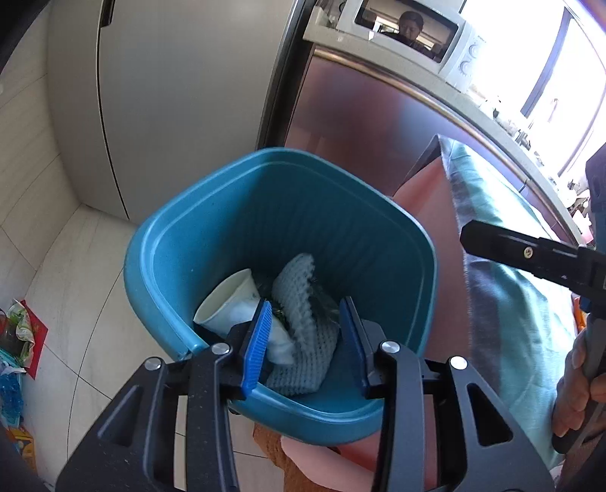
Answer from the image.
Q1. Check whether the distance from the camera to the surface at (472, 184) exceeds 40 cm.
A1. no

